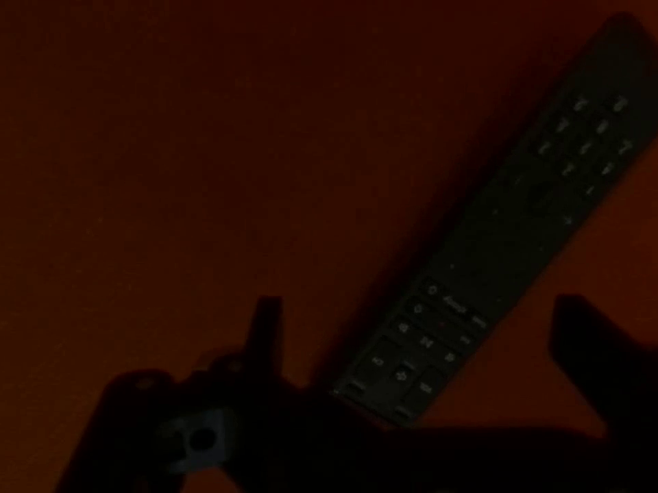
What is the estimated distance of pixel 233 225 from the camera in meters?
0.206

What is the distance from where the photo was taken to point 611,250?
0.231 meters

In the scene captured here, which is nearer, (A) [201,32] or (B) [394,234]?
(A) [201,32]

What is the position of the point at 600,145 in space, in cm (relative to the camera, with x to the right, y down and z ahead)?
(10.6, -4.0, 19.7)

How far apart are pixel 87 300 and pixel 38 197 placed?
45 mm

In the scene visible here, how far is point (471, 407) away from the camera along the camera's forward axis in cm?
23.7

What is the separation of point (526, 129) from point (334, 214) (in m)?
0.081

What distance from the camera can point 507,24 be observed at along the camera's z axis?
0.203 m

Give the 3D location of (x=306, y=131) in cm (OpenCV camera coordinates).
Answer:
(-0.9, -4.6, 20.2)

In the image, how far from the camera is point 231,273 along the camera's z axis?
0.687 ft

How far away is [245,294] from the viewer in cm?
21.2

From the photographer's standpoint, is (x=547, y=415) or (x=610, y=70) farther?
(x=547, y=415)

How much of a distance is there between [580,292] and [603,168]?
62 mm

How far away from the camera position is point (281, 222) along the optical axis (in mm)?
207

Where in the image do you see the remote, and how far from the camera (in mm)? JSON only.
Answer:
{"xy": [510, 225], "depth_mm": 201}

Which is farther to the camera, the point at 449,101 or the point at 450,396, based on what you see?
the point at 450,396

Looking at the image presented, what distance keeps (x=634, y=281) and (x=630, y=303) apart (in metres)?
0.011

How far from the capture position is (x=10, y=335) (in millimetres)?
205
